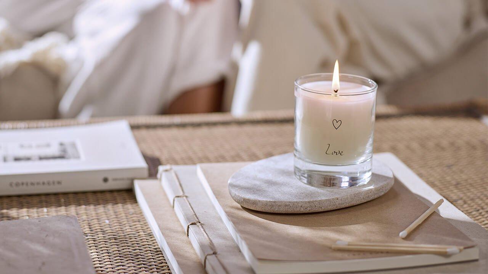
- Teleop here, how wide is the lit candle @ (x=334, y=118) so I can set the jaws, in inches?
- approximately 2.9 inches
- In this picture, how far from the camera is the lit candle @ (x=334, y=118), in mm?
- approximately 741 millimetres
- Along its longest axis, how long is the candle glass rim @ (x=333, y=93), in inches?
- approximately 3.1 inches
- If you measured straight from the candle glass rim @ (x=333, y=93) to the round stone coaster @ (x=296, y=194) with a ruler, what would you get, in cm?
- approximately 9.9 centimetres
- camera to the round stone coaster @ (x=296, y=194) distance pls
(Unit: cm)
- approximately 74.4 centimetres
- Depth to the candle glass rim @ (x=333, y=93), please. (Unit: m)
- approximately 0.736 metres
